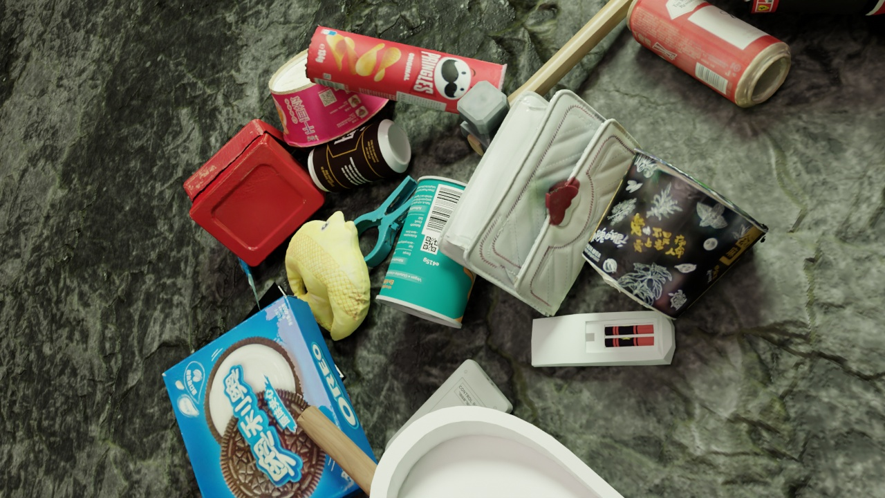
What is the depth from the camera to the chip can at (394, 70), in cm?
76.9
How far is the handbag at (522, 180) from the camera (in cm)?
64.2
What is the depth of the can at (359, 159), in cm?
85.0
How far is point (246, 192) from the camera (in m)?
0.83
